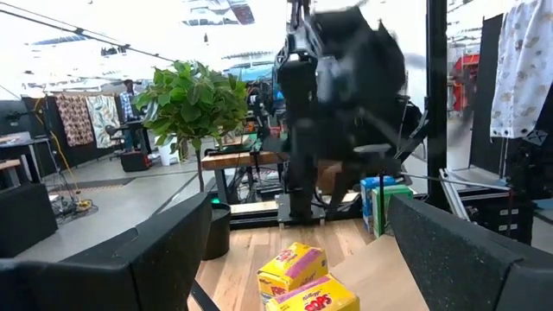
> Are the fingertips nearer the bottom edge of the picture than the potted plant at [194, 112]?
Yes.
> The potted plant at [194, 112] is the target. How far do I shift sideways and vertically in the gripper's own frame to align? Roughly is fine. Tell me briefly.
Shift 165 mm to the left and 42 mm down.
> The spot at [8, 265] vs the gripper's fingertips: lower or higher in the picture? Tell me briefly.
The spot at [8, 265] is lower in the picture.
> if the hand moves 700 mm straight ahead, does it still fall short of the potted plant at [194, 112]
No.
